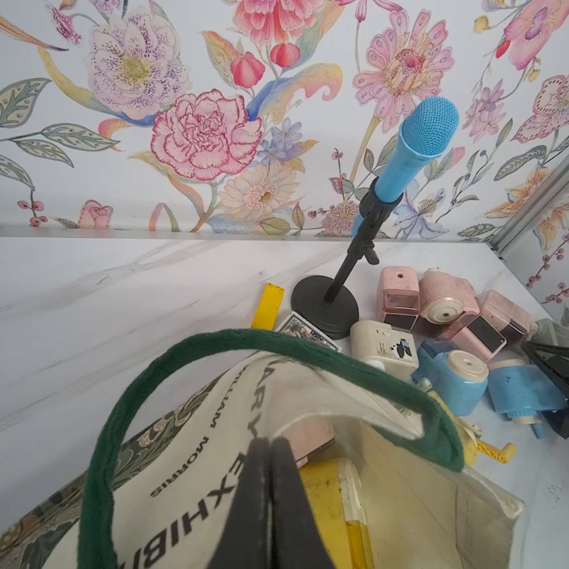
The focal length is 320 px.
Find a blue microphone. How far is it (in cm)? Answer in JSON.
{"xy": [325, 303], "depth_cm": 49.4}
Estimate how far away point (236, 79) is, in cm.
41.5
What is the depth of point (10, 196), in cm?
45.7
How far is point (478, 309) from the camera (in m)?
0.505
